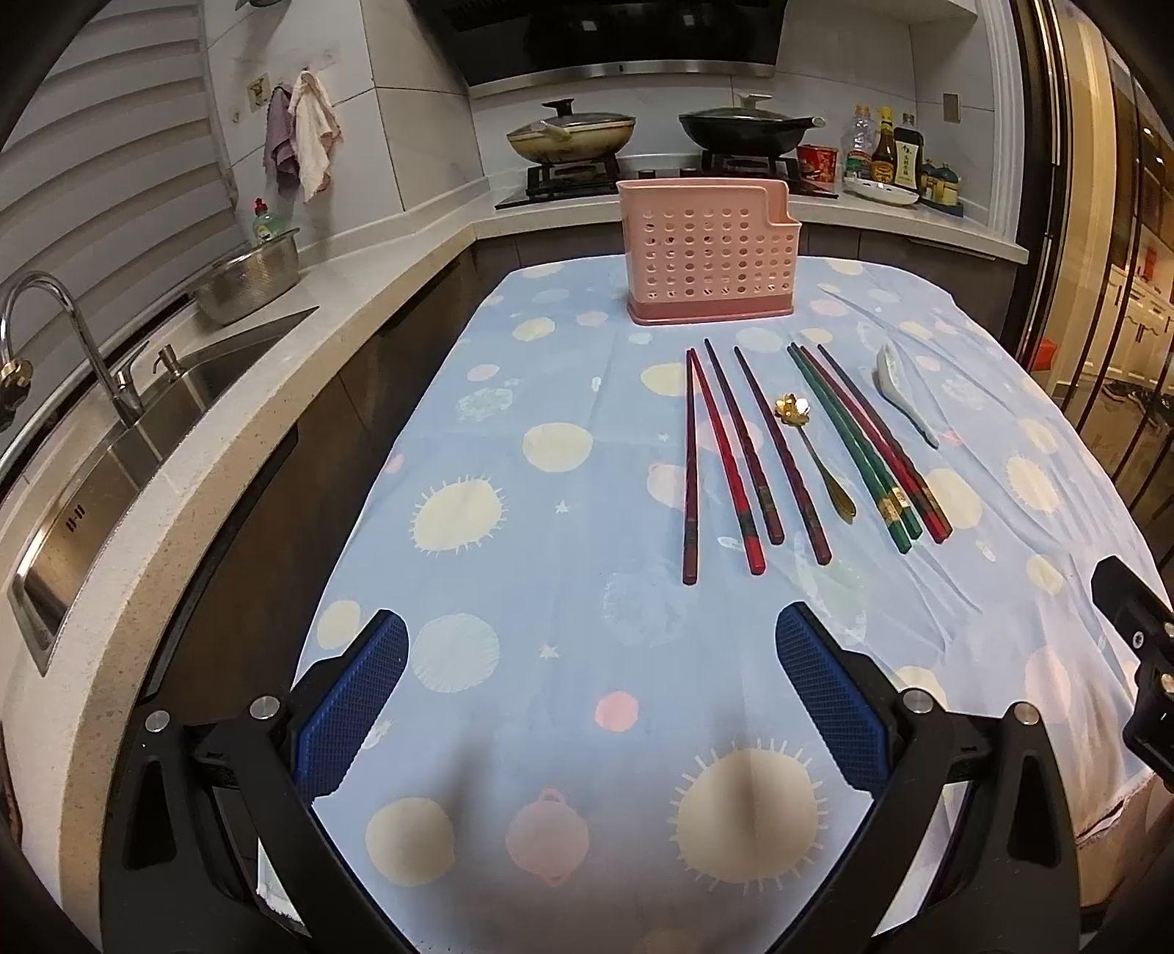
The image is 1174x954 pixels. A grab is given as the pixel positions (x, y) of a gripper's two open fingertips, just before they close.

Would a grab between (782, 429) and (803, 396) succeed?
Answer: Yes

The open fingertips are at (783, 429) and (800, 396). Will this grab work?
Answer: Yes

